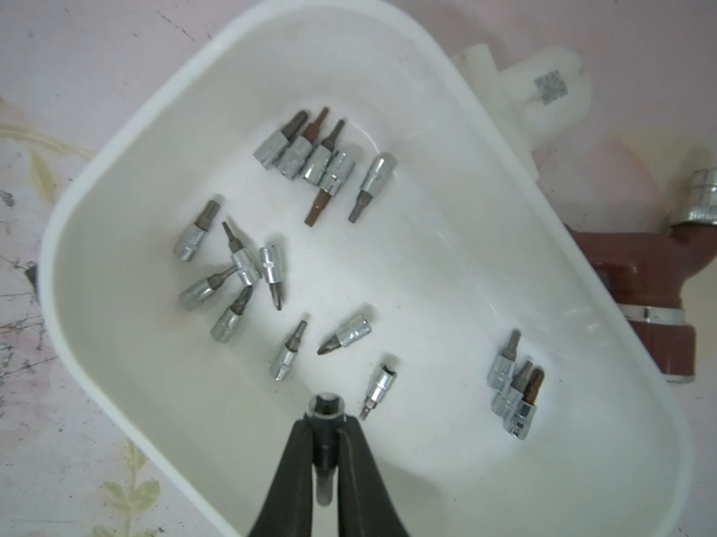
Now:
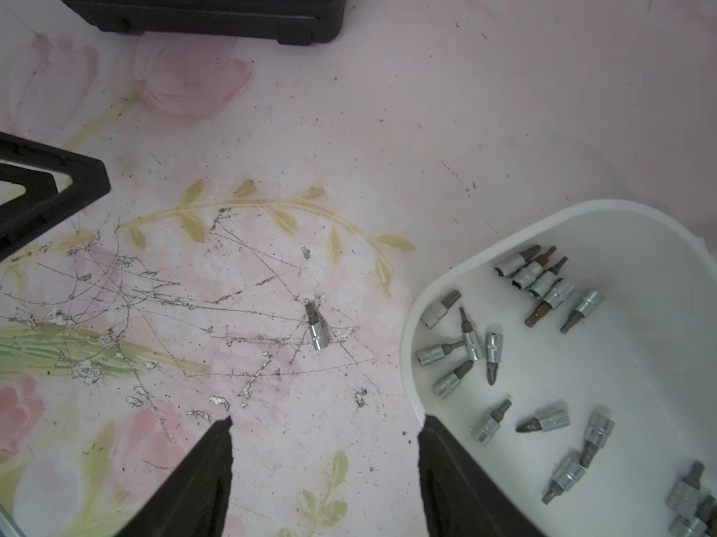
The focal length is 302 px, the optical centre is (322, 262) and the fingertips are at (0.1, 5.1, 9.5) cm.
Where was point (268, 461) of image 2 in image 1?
[53, 465]
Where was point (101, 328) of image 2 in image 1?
out of view
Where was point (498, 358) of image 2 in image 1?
[281, 275]
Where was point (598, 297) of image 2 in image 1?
[387, 165]
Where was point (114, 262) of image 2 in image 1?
out of view
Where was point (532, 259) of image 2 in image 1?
[298, 134]
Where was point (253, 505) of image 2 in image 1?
[53, 515]
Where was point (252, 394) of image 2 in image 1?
[5, 399]
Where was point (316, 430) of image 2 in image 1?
[98, 416]
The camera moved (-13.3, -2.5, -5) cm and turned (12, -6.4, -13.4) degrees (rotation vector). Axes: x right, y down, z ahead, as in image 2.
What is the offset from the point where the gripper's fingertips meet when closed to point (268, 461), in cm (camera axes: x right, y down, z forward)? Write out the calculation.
Same point in image 1: (53, 465)
Lens distortion: small
With the camera's turn undone = (53, 465) rotated by (-12, 6.4, 13.4) degrees = (28, 470)
Shift in x = 28 - 268 = -240 px
Pixels from centre = 28 - 322 = -294 px
Depth = (focal length × move right - pixels from centre × move ahead) / shift = (302 × (-13.3) - (-294) × (-5)) / (-240) = (-4016.6 - 1470) / (-240) = -5486.6 / (-240) = 22.9 cm
Right of the camera ≈ -4.1 cm
Down from the camera ≈ 14.1 cm
From the fingertips = (right, down, depth) - fingertips = (-4.1, 14.1, 22.9) - (0.1, 5.1, 9.5) = (-4.2, 9.0, 13.4) cm
Between the fingers? no
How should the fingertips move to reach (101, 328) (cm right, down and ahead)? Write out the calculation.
Same point in image 1: out of view, so can't triangulate
Depth ≈ 25.4 cm
Right of the camera ≈ -18.6 cm
Down from the camera ≈ 5.2 cm
From the fingertips = (right, down, depth) - fingertips = (-18.6, 5.2, 25.4) - (0.1, 5.1, 9.5) = (-18.7, 0.1, 15.9) cm
Between the fingers? no
